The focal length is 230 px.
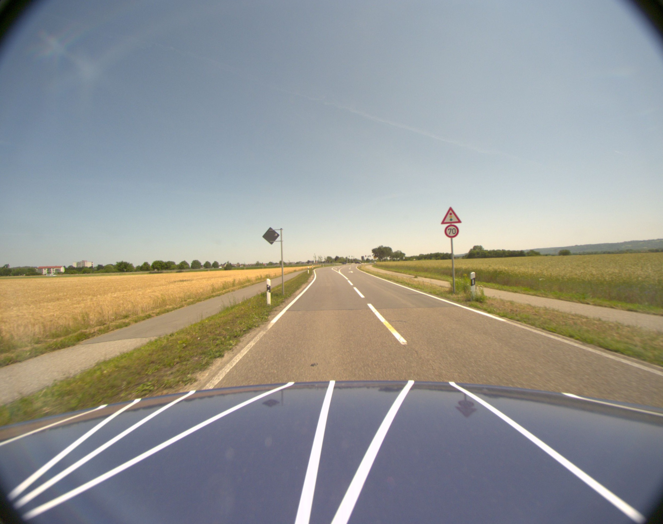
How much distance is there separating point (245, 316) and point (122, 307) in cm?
768

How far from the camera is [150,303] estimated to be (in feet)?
38.9

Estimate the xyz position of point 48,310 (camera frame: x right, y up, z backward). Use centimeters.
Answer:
(-1195, -193, -980)

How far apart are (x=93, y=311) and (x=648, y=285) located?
22231 mm

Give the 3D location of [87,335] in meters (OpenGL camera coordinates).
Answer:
(-8.47, -2.45, -8.02)

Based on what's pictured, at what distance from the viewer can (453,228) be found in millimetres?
9938

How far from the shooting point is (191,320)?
9447 millimetres

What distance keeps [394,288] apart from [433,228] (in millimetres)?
5031

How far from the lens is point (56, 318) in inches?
321

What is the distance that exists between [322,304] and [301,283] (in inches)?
343

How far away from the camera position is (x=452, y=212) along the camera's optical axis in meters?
9.93

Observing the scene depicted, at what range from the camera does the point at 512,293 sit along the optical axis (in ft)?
41.7

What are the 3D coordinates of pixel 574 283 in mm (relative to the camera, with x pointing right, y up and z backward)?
(12127, -928, -11662)

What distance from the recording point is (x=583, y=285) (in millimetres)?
11016

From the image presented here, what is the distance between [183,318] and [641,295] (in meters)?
18.8

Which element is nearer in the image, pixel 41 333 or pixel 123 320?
pixel 41 333

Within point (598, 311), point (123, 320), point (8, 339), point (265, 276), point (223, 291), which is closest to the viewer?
point (8, 339)

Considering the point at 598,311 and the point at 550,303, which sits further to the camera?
the point at 550,303

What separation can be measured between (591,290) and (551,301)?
6.61ft

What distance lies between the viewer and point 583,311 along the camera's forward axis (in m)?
8.44

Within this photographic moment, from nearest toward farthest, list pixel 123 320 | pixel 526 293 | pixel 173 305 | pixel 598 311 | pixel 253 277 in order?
1. pixel 598 311
2. pixel 123 320
3. pixel 526 293
4. pixel 173 305
5. pixel 253 277

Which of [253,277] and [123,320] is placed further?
[253,277]

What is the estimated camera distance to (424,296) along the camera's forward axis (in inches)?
414
